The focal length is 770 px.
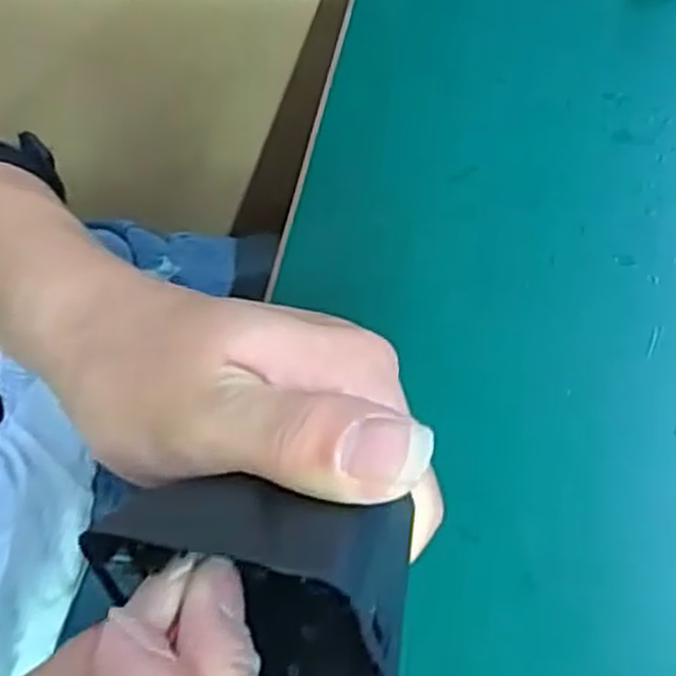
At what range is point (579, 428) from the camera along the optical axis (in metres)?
0.271

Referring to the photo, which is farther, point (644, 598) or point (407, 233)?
point (407, 233)

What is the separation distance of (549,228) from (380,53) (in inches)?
3.94

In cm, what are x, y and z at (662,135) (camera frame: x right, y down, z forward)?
(12.3, -7.6, 27.0)

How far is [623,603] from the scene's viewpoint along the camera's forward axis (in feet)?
0.863

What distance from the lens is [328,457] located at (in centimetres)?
17.4

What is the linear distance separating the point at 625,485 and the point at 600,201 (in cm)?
10.1

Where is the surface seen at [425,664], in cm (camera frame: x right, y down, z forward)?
(3.2, 10.2, 27.5)

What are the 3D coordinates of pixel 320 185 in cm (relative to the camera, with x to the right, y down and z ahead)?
(-0.6, -5.8, 29.6)

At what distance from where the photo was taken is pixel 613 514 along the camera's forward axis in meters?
0.265

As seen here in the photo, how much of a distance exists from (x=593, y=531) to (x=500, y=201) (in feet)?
0.394

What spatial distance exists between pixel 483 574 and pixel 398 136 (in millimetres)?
159

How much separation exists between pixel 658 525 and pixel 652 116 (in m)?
0.148

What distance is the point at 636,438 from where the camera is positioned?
0.265 metres

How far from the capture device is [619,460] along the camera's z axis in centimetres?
26.6

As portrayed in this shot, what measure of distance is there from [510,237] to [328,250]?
6.8 cm

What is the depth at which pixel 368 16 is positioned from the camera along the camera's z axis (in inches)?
11.97

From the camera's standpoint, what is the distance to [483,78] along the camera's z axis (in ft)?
0.952

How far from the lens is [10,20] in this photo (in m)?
0.455
